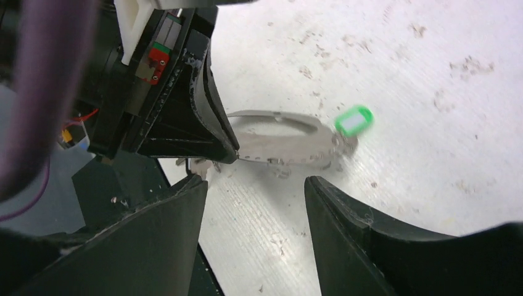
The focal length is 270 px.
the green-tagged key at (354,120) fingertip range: 0.189 m
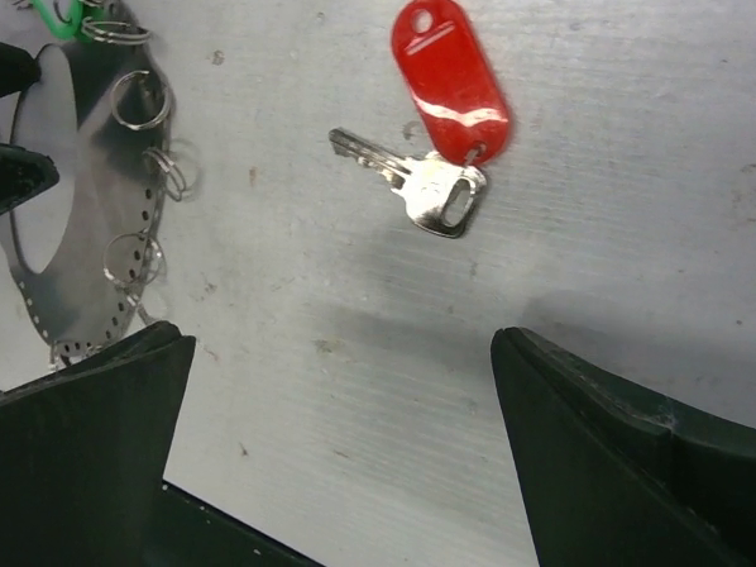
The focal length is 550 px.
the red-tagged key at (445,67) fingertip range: 0.077 m
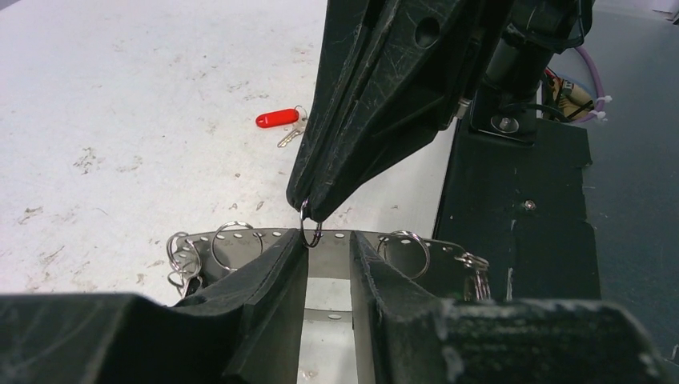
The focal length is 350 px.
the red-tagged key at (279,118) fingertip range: 0.265 m
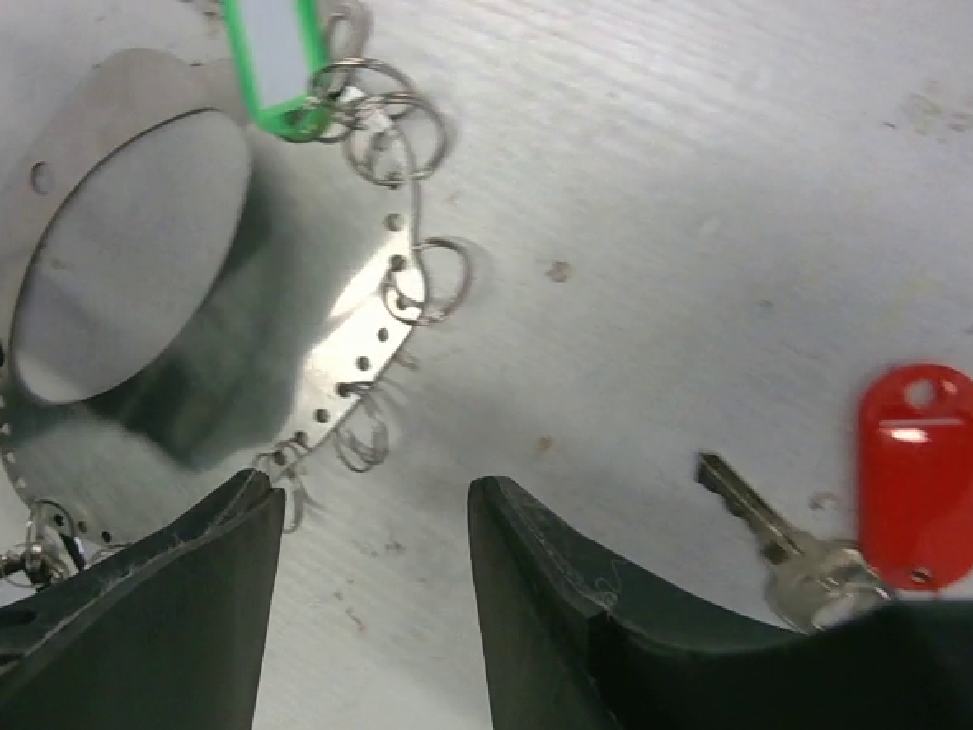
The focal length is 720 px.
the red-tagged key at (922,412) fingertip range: 0.114 m
